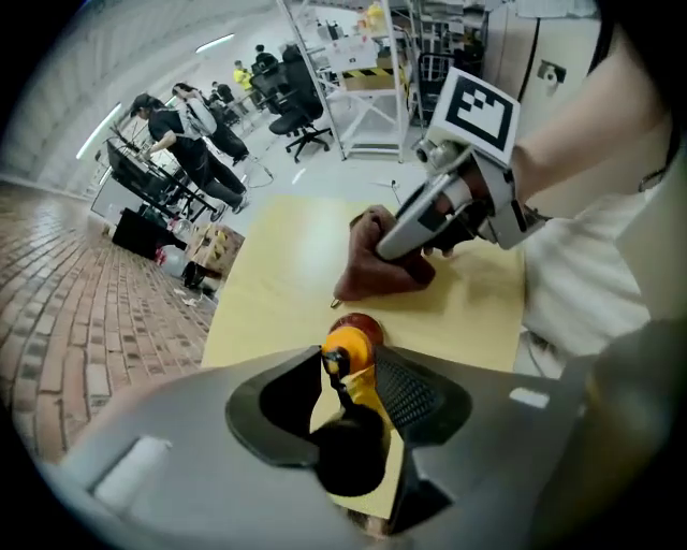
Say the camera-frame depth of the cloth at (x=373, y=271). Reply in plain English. Estimated at 17.6 cm.
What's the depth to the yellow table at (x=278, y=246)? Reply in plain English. Depth: 33.5 cm.
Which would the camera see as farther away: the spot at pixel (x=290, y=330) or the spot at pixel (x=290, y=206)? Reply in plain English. The spot at pixel (x=290, y=206) sits farther back.
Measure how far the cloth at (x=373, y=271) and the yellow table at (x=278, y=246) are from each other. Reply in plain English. Around 24.2 cm.
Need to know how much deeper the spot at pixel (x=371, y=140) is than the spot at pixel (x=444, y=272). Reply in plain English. 100.7 cm more distance.
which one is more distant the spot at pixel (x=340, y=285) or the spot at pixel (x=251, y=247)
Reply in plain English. My answer is the spot at pixel (x=251, y=247).
